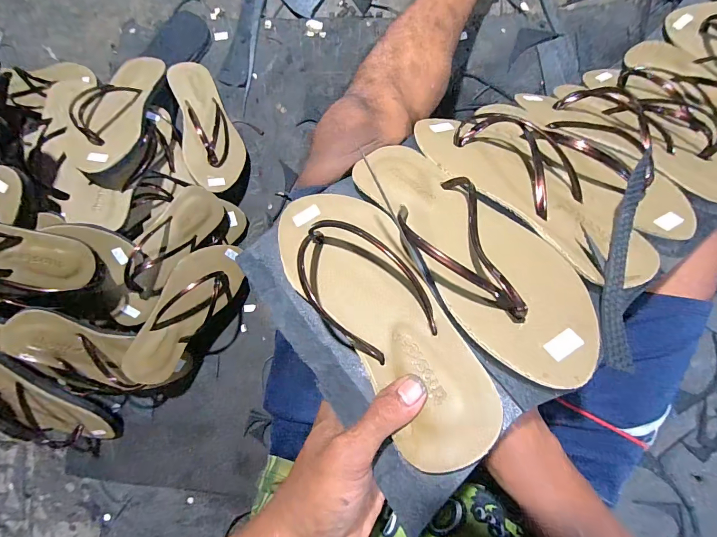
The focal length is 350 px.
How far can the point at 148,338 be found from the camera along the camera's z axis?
515mm

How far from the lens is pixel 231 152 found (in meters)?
0.582

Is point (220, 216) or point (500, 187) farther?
point (220, 216)

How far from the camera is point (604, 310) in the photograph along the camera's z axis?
0.803 ft

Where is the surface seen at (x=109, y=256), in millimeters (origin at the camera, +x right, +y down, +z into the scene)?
(-342, -17, 478)

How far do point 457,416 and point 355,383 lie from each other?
7.5cm

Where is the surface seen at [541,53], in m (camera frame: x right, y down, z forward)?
(0.292, -0.342, 0.552)

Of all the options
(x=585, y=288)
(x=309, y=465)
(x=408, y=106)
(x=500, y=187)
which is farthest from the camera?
(x=408, y=106)

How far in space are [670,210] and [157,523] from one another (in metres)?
0.847

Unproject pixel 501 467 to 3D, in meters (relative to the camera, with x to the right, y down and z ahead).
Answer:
(0.104, 0.145, 0.252)

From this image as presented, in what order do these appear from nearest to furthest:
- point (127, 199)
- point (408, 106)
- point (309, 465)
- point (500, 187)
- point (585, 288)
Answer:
point (309, 465), point (585, 288), point (500, 187), point (408, 106), point (127, 199)

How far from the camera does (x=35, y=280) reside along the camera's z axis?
44.1 cm

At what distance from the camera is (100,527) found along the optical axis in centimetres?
60.7

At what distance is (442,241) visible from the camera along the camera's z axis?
0.887ft

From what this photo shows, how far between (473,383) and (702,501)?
1.923 feet

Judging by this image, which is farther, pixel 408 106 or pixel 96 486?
pixel 96 486

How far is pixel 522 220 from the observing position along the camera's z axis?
0.944 feet

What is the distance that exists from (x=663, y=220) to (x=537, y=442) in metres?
0.212

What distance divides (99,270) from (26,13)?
0.574m

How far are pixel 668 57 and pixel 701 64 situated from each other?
40 mm

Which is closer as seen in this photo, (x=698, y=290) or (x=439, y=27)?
(x=698, y=290)

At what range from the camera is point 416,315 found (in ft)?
0.815

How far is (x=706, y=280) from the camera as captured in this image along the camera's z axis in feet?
1.083
